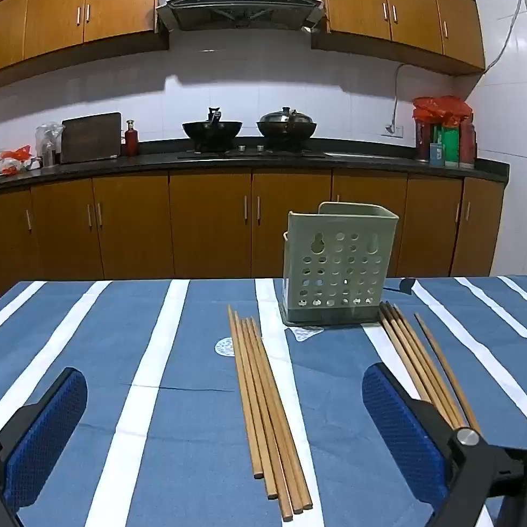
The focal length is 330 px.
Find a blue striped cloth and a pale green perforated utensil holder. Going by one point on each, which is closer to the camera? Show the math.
Blue striped cloth: pixel (152, 517), depth ≈ 17.7 cm
Pale green perforated utensil holder: pixel (335, 250), depth ≈ 37.0 cm
Compare the depths: 17.7 < 37.0
Closer to the camera: blue striped cloth
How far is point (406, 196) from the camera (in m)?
1.486
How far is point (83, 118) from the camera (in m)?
1.840
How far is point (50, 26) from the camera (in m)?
1.317
